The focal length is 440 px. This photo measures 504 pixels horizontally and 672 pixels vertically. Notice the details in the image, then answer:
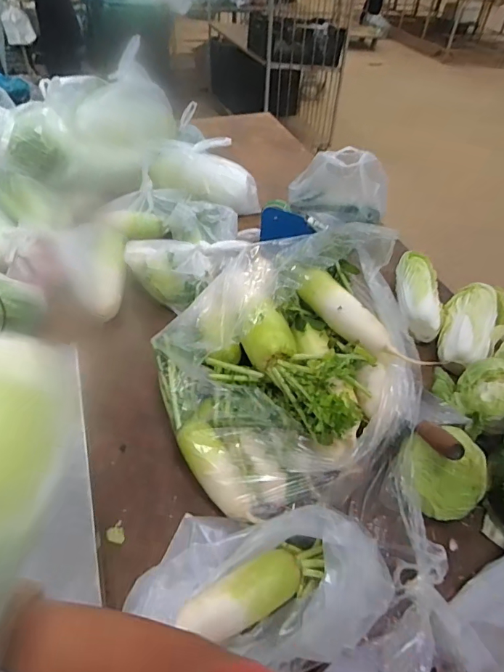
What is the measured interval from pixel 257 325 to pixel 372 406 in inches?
9.61

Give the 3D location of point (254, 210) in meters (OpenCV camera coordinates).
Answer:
(0.008, -0.410, 1.423)

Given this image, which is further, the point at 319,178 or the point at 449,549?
the point at 319,178

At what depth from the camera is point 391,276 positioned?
1214 mm

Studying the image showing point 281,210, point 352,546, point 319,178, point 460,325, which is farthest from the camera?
point 319,178

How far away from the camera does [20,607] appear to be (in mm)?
350

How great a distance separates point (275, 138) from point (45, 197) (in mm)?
1236

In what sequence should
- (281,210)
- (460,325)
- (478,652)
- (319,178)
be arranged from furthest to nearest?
(319,178)
(281,210)
(460,325)
(478,652)

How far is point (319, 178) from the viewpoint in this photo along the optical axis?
1.335m

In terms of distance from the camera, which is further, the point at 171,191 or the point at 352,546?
the point at 171,191

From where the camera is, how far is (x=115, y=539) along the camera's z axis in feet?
2.198

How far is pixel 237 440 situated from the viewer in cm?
72.8

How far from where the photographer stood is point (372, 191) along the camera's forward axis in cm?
128.8

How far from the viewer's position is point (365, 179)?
4.147 feet

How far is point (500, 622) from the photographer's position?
25.96 inches

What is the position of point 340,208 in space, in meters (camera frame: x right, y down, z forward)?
(0.263, -0.380, 1.304)

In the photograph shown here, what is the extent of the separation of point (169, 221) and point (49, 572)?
3.015 ft

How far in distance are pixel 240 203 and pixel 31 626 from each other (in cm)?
124.4

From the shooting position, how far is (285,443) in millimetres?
730

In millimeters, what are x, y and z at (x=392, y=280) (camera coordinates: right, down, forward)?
(388, -153, 1205)

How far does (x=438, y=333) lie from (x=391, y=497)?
0.478 metres

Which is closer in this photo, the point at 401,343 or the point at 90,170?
the point at 401,343

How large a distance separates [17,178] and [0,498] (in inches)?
40.23
